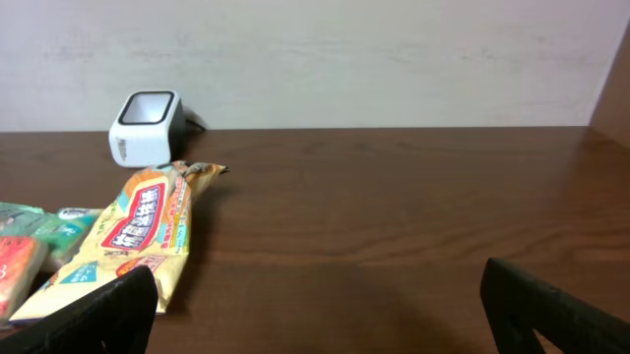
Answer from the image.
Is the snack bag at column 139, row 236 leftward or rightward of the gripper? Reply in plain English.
Left.

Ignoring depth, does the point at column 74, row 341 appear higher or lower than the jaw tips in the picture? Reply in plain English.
In the picture, the point at column 74, row 341 appears lower than the jaw tips.

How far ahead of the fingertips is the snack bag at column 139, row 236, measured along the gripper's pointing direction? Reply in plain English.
It's 181 millimeters.

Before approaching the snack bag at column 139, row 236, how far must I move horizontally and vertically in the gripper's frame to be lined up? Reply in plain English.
Go 168 millimeters to the left and 109 millimeters down.

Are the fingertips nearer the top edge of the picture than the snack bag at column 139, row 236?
No.

